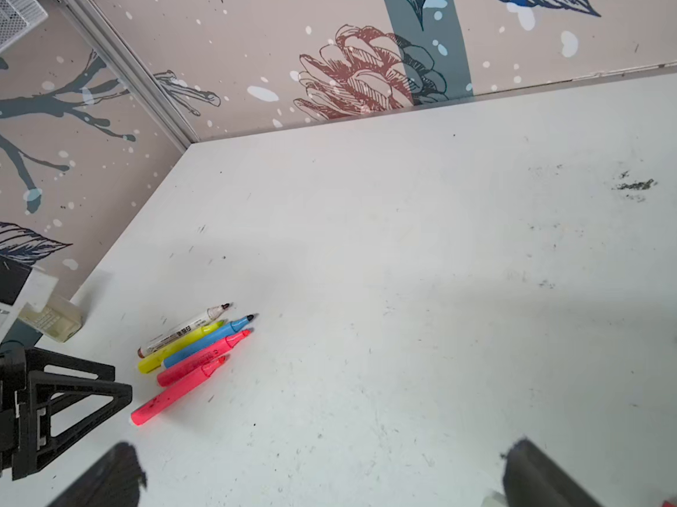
1. Based on the image, should the gripper go right or left to line up with the pink pen @ x=203, y=373?
left
2. Tell me: which way should the gripper move sideways to line up with the white marker @ x=210, y=315, left or right?
left
3. How should the yellow pen @ x=152, y=361 be displaced, using the camera's left/right, up/down and forward/back directions, so that it sits where the white marker @ x=210, y=315 is? Use m. Use signs: + is right and up and forward.
[0.07, 0.05, 0.01]
